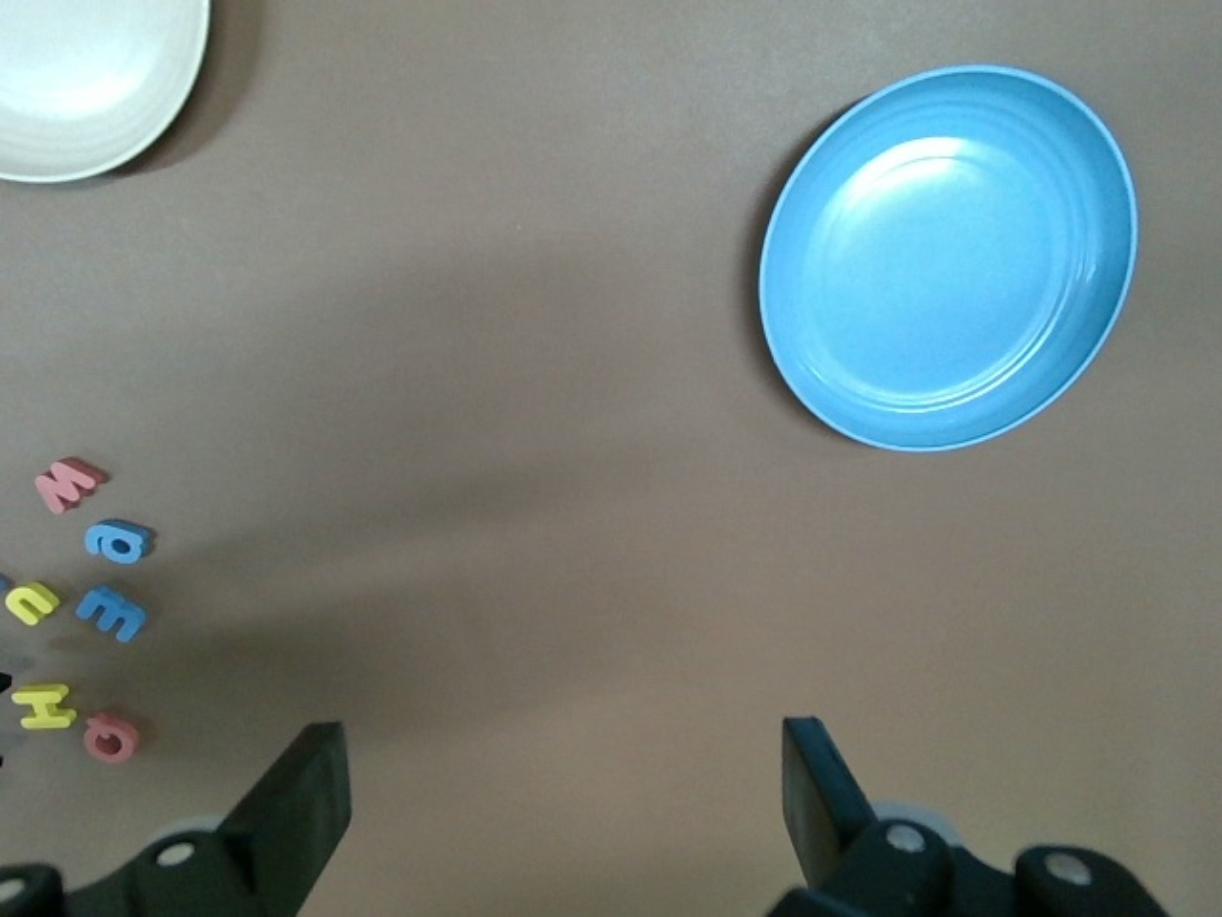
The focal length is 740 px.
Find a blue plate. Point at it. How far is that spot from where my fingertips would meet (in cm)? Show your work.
Where the fingertips would meet: at (566, 730), depth ≈ 16.4 cm
Blue plate: at (949, 258), depth ≈ 40.2 cm
Ahead = object depth - fingertip depth = 40.2 - 16.4 = 23.8 cm
Right of the fingertips ≈ 19.4 cm
Down from the fingertips ≈ -17.1 cm
Straight-line distance = sqrt(ahead^2 + right^2 + down^2) = sqrt(23.8^2 + 19.4^2 + (-17.1)^2) = 35.1 cm
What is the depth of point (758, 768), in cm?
52.6
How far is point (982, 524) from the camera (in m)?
0.46
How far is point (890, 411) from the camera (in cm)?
42.4
